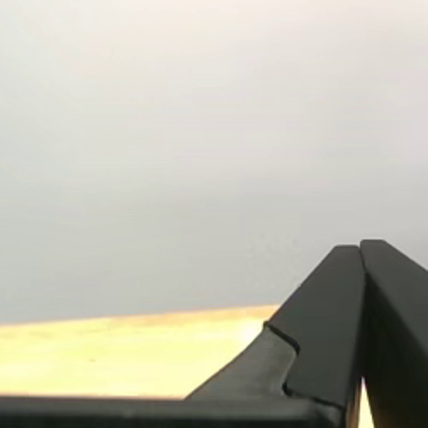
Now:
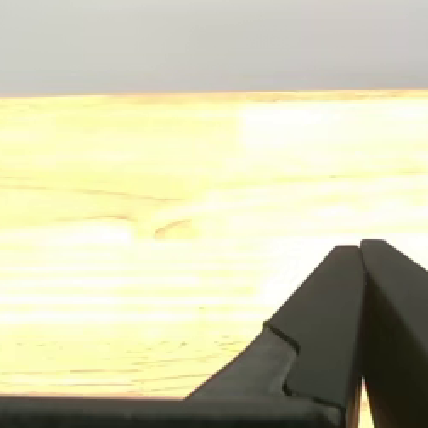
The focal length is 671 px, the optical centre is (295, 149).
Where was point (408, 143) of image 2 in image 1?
hidden
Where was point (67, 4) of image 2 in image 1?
[72, 200]
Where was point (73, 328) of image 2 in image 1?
out of view
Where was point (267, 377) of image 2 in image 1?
on the gripper
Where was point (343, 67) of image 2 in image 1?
hidden
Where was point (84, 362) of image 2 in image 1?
out of view
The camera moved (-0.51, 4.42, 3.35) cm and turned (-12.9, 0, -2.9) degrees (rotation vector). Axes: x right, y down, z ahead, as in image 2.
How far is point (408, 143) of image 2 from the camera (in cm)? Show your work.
Match in image 1: hidden, so can't triangulate
Estimated depth ≈ 43.5 cm
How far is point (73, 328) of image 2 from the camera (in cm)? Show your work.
Match in image 1: out of view, so can't triangulate
Estimated depth ≈ 29.1 cm
